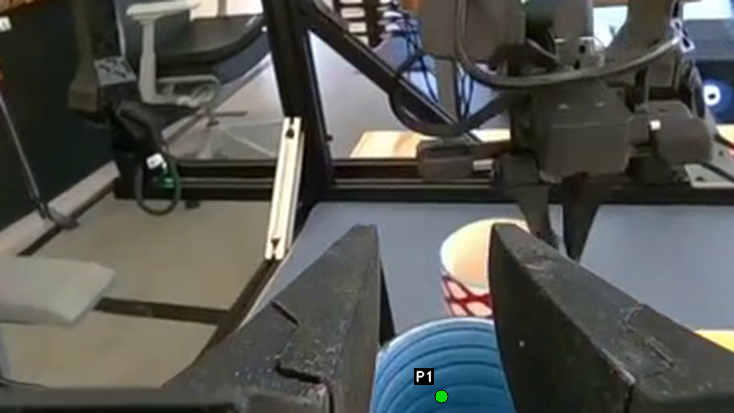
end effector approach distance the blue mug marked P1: 15 cm
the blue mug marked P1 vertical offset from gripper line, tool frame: 16 cm down
